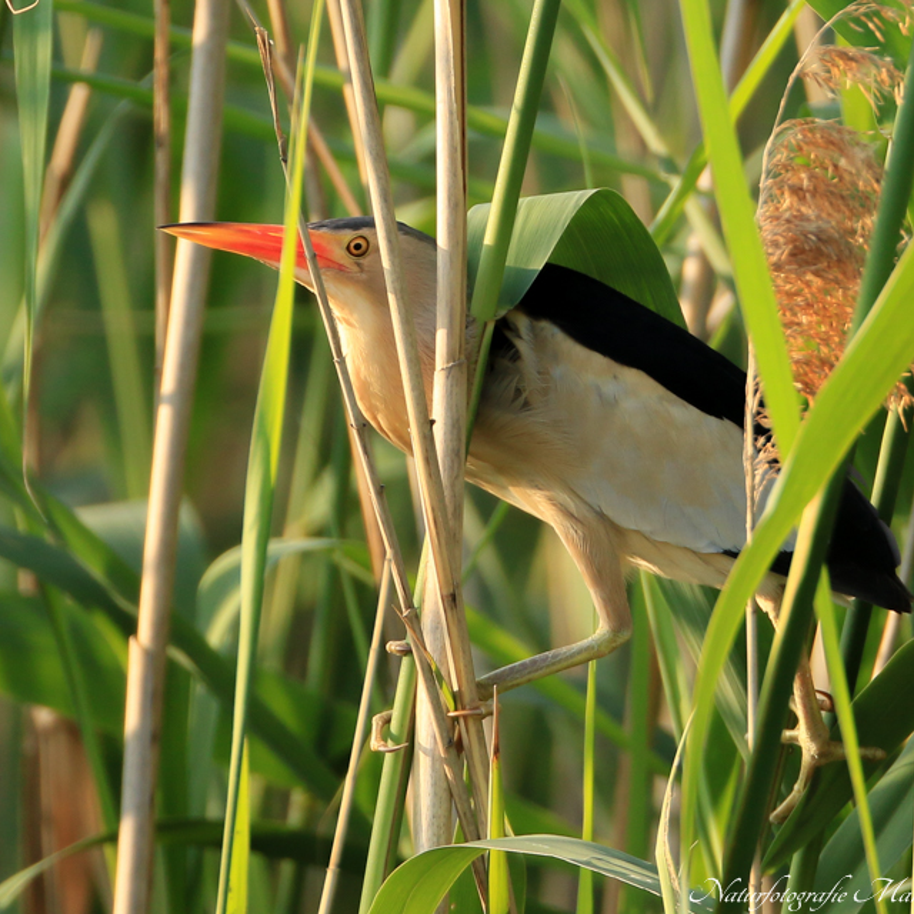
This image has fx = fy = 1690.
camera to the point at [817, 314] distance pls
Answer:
That's 17.7in.
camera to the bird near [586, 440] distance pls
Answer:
That's 24.0in.
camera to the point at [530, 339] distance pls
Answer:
That's 23.8in.
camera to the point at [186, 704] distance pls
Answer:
That's 26.9in.
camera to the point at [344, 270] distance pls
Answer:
That's 22.8in.
